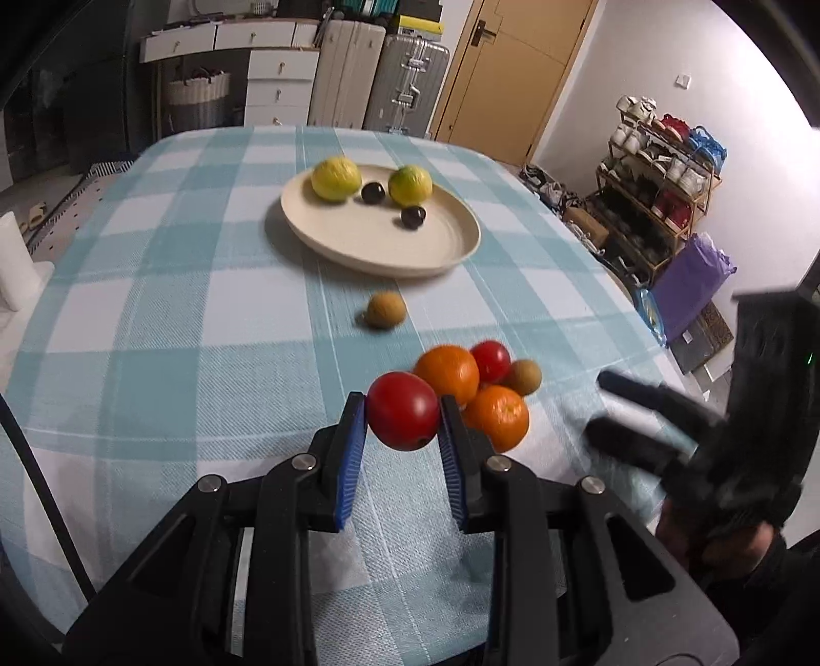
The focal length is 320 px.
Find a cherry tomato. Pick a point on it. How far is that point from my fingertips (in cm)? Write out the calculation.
Where the fingertips would meet: pixel (402, 405), depth ≈ 13.1 cm
Cherry tomato: pixel (403, 406), depth ≈ 10.9 cm
Ahead = object depth − fingertip depth = 10.9 − 13.1 = -2.2 cm
Right of the fingertips ≈ 0.0 cm
Down from the fingertips ≈ -0.5 cm
Distance = √(ahead² + right² + down²) = √((-2.2)² + 0.0² + (-0.5)²) = 2.3 cm
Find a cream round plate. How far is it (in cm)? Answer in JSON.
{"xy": [360, 236], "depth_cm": 27.8}
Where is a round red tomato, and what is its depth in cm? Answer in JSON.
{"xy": [491, 354], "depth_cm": 19.3}
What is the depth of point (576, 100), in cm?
166.9
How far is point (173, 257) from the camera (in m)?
0.21
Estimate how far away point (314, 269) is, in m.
0.24
